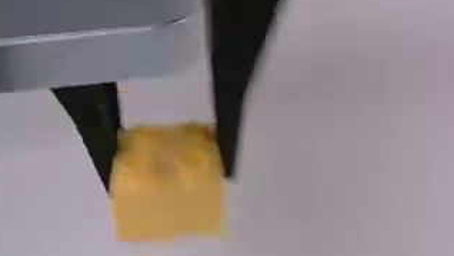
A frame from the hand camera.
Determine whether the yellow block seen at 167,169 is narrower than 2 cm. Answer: nope
